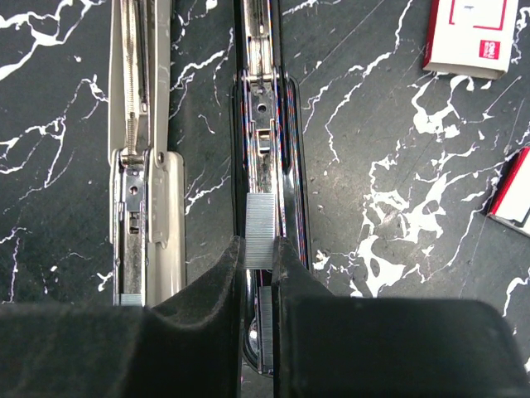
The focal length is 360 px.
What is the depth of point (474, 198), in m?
0.187
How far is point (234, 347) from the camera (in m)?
0.094
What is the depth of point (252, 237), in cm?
14.6
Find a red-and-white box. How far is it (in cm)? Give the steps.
Position in the image: (471, 24)
Edges: (429, 29), (512, 40)
Size in the image = sqrt((512 - 429)^2 + (40 - 29)^2) = 84 px
Physical size: about 4.1 cm
Depth = focal length * physical size / size in the image = 360 * 4.1 / 84 = 17.6 cm
